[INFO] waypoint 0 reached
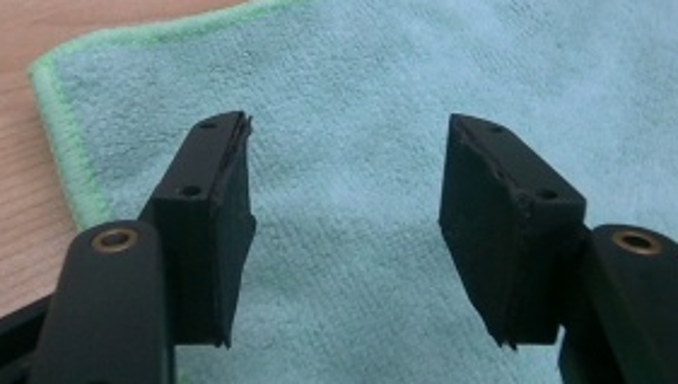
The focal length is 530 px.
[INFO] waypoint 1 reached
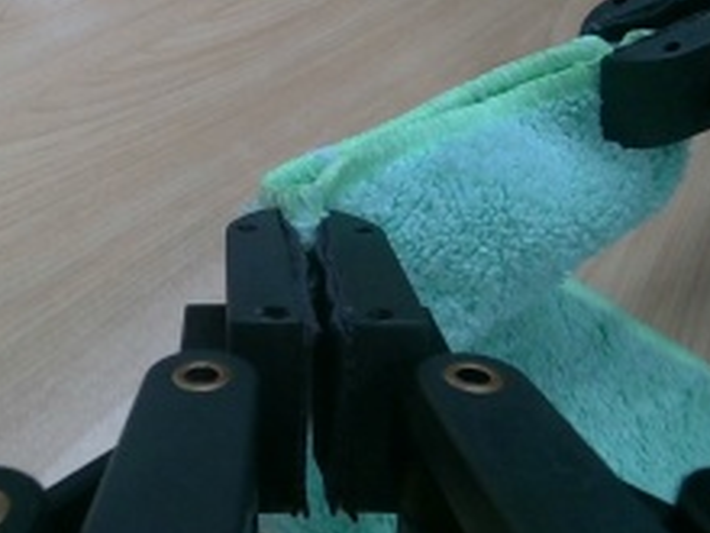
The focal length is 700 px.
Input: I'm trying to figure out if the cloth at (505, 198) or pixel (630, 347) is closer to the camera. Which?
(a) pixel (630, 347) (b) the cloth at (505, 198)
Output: b
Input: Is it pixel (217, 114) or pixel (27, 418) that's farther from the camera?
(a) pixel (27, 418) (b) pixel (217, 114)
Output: b
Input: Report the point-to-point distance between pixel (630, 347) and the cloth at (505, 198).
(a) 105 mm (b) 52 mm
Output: a
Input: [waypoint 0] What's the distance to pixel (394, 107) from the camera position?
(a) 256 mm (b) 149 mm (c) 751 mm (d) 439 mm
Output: b
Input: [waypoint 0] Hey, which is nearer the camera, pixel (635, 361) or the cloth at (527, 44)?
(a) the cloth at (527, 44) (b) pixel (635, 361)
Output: b
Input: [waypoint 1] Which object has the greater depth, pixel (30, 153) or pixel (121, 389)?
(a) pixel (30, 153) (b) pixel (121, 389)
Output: a
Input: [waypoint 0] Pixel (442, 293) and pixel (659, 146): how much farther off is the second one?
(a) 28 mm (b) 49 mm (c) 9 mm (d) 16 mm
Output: b
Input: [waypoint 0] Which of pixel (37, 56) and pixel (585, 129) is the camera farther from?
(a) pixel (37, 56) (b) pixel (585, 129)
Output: b
